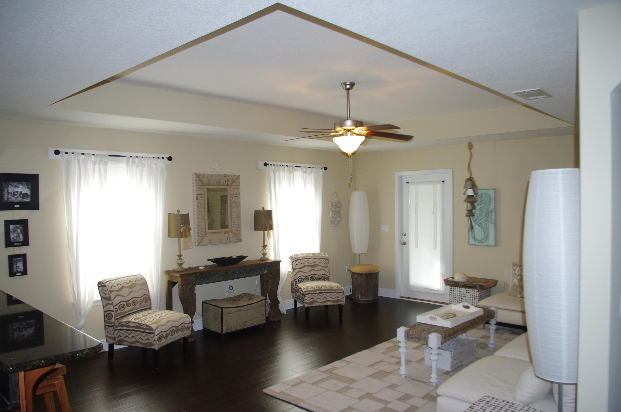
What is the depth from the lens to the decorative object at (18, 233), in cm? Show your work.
Edges: (17, 219), (17, 246)
True size across the line of sight ≈ 25.9 cm
Size in pixels = 246 - 219 = 27 px
Focal length ≈ 470 px
Depth = focal length * true size / size in pixels = 470 * 25.9 / 27 = 450.9 cm
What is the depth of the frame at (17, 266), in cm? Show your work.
Edges: (17, 254), (17, 275)
True size across the line of sight ≈ 20.8 cm
Size in pixels = 275 - 254 = 21 px
Depth = focal length * true size / size in pixels = 470 * 20.8 / 21 = 465.5 cm
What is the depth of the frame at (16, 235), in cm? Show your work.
Edges: (16, 219), (16, 246)
True size across the line of sight ≈ 25.9 cm
Size in pixels = 246 - 219 = 27 px
Depth = focal length * true size / size in pixels = 470 * 25.9 / 27 = 450.9 cm
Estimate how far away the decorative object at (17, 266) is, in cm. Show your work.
Edges: (17, 254), (17, 275)
True size across the line of sight ≈ 20.9 cm
Size in pixels = 275 - 254 = 21 px
Depth = focal length * true size / size in pixels = 470 * 20.9 / 21 = 467.8 cm
